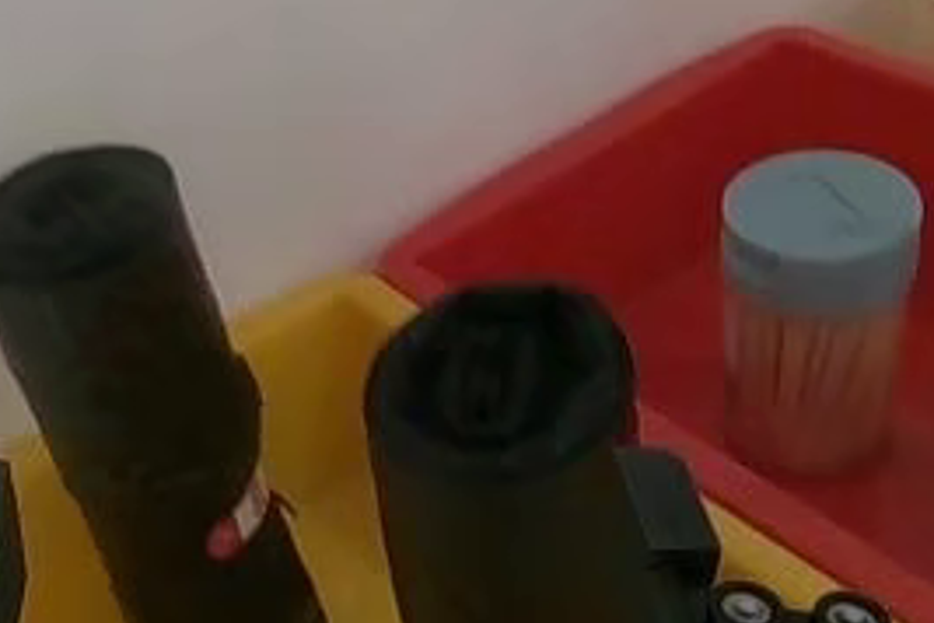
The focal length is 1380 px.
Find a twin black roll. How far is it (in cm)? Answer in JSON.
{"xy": [85, 264], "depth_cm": 25.5}
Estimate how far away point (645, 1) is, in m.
0.436
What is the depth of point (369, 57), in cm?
39.0
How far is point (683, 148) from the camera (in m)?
0.443
